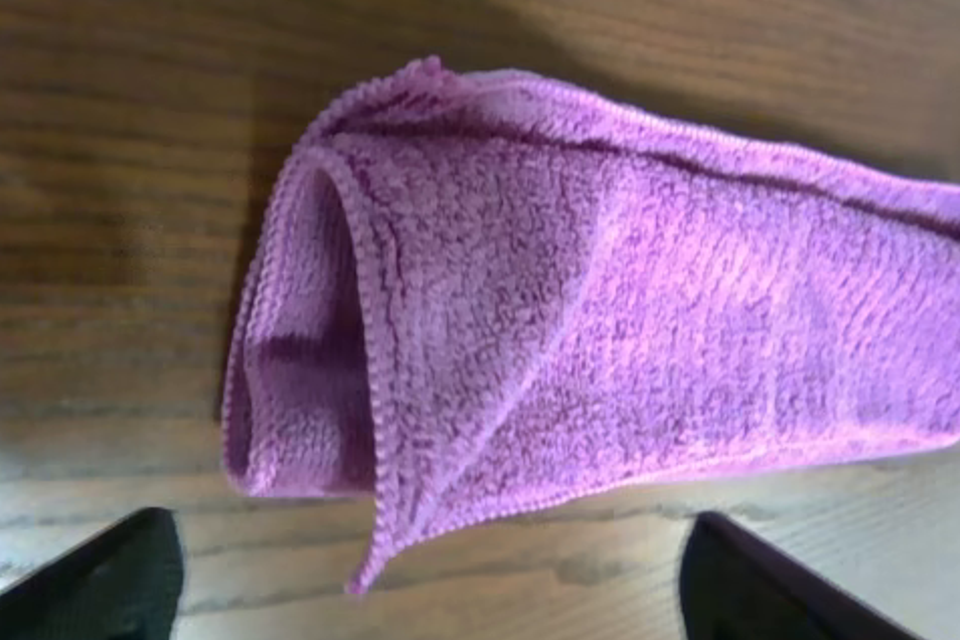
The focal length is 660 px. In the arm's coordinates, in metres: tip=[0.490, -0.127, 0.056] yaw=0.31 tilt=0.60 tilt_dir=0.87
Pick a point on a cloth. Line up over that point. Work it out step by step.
Cloth: at (699, 339)
Where the gripper would land: (325, 460)
Offset right in the image ≈ 0.116 m
Offset up in the image ≈ 0.012 m
Image right, in the arm's axes = (cos(yaw), sin(yaw)) = (cos(0.31), sin(0.31)) = (0.952, 0.305)
Image up, in the arm's axes = (-sin(yaw), cos(yaw)) = (-0.305, 0.952)
Move = offset right · image right + offset up · image up = 0.116 · (0.952, 0.305) + 0.012 · (-0.305, 0.952) = (0.107, 0.047) m
Goal = tip + move = (0.490, -0.127) + (0.107, 0.047) = (0.597, -0.080) m
Length of the move = √(0.107² + 0.047²) = 0.117 m
Lined up before moving (within 0.02 m)? 0.117 ≥ 0.02, so no
